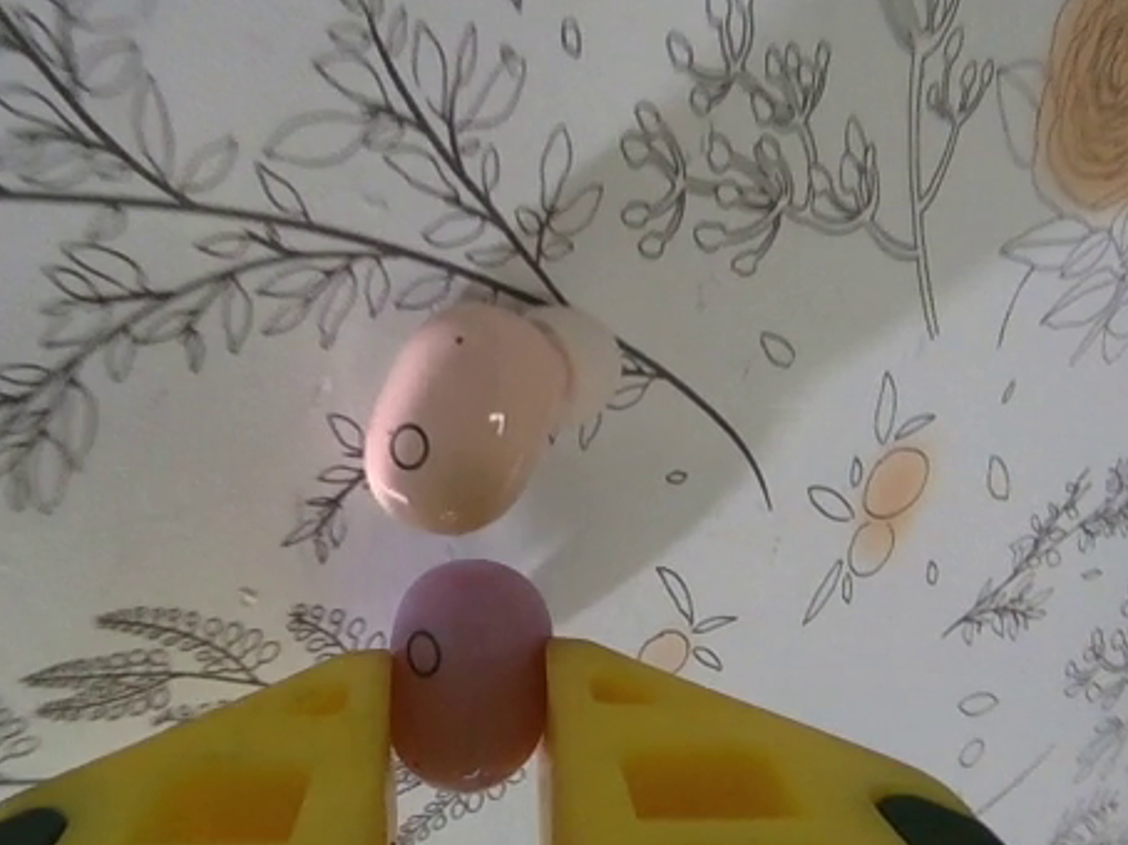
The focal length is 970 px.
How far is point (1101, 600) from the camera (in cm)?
17.5
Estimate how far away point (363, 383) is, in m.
0.092
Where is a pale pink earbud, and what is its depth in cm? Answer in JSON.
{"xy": [460, 418], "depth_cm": 8.3}
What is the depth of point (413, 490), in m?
0.085
